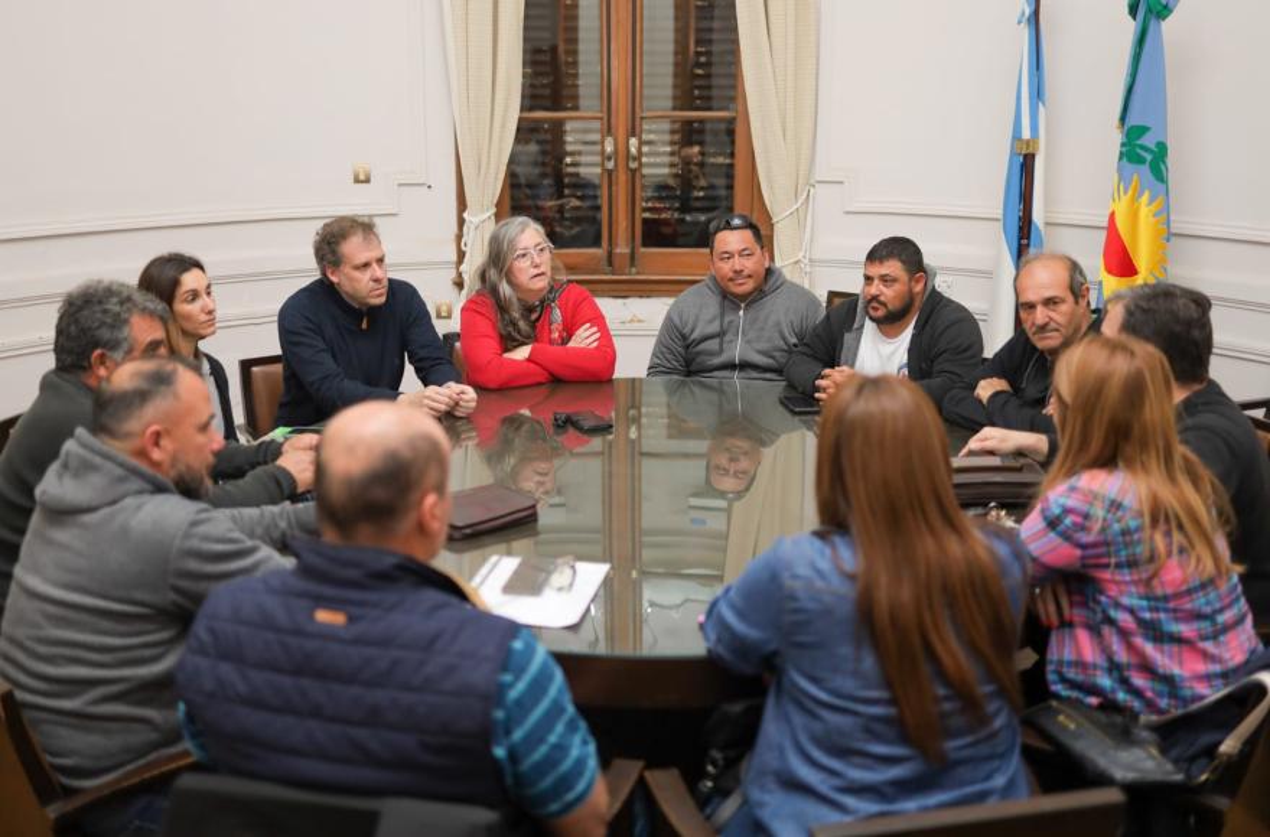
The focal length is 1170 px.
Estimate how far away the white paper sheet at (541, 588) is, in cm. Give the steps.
Edge pixels: (471, 583), (601, 588)
Real size: about 22.1 cm
Apparent size = sqrt((601 - 471)^2 + (588 - 583)^2) = 130 px
Depth = focal length * real size / apparent size = 1170 * 22.1 / 130 = 198.9 cm
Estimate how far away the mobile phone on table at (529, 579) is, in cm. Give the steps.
Edge pixels: (502, 593), (555, 563)
Real size: about 10.6 cm
Apparent size = sqrt((555 - 502)^2 + (593 - 563)^2) = 61 px
Depth = focal length * real size / apparent size = 1170 * 10.6 / 61 = 203.3 cm
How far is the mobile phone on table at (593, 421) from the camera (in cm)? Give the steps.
Edge pixels: (567, 421), (613, 423)
Real size: about 12.5 cm
Apparent size = sqrt((613 - 567)^2 + (423 - 421)^2) = 46 px
Depth = focal length * real size / apparent size = 1170 * 12.5 / 46 = 317.9 cm
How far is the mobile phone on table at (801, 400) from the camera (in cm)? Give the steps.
Edge pixels: (780, 396), (818, 412)
Real size: about 12.1 cm
Apparent size = sqrt((818 - 780)^2 + (412 - 396)^2) = 41 px
Depth = focal length * real size / apparent size = 1170 * 12.1 / 41 = 345.3 cm
